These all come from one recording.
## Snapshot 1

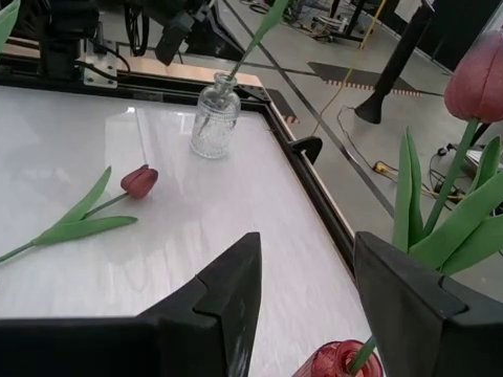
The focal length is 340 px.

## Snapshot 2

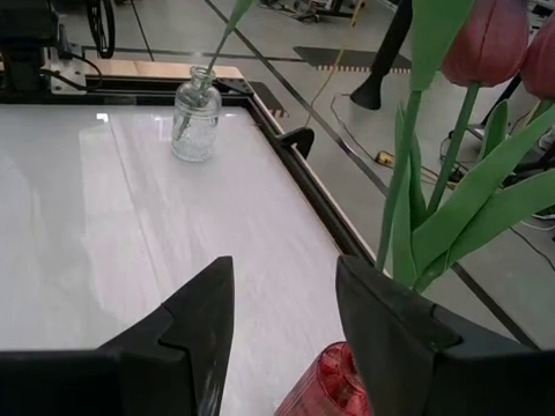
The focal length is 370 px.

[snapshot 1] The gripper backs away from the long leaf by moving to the right.
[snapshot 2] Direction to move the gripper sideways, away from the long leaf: left.
